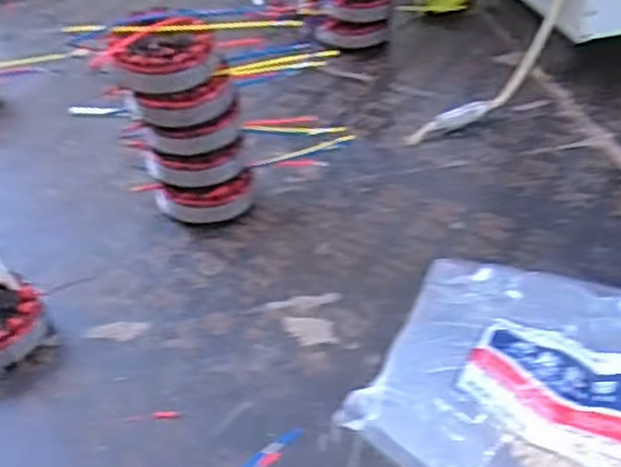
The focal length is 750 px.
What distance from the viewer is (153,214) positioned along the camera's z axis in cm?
68.7

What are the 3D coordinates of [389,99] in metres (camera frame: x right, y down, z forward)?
(0.086, -0.143, 0.845)

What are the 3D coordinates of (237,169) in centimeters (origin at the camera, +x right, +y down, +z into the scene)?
(-6.4, -5.4, 66.6)

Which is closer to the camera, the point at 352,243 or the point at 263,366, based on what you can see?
the point at 263,366

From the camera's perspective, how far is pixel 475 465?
0.413 metres

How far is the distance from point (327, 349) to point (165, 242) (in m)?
0.189

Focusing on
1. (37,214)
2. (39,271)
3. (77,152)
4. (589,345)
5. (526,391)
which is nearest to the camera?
(526,391)

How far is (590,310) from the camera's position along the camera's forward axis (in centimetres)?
56.3

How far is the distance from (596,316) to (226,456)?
0.951 feet

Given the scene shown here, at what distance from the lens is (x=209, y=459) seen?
47.2cm

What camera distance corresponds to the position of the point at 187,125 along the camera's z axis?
623 mm

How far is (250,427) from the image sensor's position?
49.2cm

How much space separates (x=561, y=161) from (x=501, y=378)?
0.326 metres

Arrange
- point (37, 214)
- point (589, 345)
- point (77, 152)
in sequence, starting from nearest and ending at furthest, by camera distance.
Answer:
point (589, 345) → point (37, 214) → point (77, 152)

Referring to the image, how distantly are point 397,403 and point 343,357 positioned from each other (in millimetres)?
124

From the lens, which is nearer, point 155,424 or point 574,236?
point 155,424

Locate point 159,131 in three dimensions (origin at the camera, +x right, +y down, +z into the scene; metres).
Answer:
(-0.124, -0.081, 0.623)

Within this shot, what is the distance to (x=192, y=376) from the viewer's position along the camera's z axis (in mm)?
524

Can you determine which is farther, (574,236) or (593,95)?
(593,95)

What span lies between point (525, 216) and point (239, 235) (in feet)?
0.824

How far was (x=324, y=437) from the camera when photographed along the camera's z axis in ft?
1.603

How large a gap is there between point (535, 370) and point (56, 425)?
32.2 cm

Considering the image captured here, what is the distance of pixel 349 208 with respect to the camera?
2.258ft
